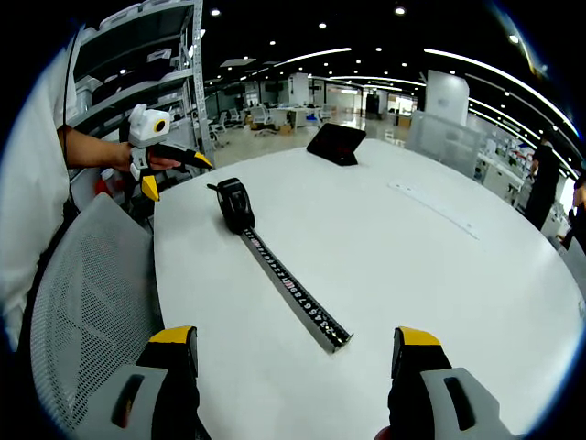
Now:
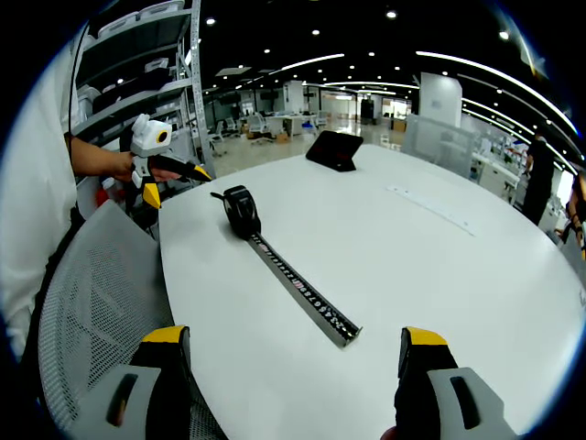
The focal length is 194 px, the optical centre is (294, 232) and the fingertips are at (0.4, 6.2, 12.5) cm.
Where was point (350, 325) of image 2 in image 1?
[341, 330]
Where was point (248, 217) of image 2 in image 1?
[241, 211]
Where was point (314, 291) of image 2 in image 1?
[305, 291]
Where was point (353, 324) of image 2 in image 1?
[344, 330]
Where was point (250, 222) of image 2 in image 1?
[243, 216]
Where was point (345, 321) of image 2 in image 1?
[336, 326]
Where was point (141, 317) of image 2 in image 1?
[132, 312]
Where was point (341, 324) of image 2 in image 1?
[332, 330]
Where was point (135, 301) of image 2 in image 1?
[126, 296]
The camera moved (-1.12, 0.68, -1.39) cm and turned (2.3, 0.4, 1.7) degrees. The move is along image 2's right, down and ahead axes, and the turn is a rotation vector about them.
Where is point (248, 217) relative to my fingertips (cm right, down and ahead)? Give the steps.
In image 1: (241, 211)
Lens distortion: small
Without the rotation = (241, 211) rotated by (-2.3, -0.4, -1.7) degrees = (239, 220)
Disparity in x = 239 - 248 = -9 px, too small to triangulate
Estimated depth: about 33.0 cm
Right of the camera: about -8.1 cm
Down from the camera: about -2.6 cm
Offset = (right, down, depth) - fingertips = (-8.1, -2.6, 33.0) - (0.4, 6.2, 12.5) = (-8.5, -8.8, 20.5) cm
Would closing now pinch that exact spot? no
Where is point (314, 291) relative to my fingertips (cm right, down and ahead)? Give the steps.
In image 1: (305, 291)
Lens distortion: small
Without the rotation = (305, 291) rotated by (-2.3, -0.4, -1.7) degrees = (306, 299)
Disparity in x = 306 - 314 = -8 px, too small to triangulate
Estimated depth: about 24.0 cm
Right of the camera: about 2.5 cm
Down from the camera: about 7.5 cm
Offset = (right, down, depth) - fingertips = (2.5, 7.5, 24.0) - (0.4, 6.2, 12.5) = (2.1, 1.3, 11.5) cm
Would closing now pinch that exact spot? no
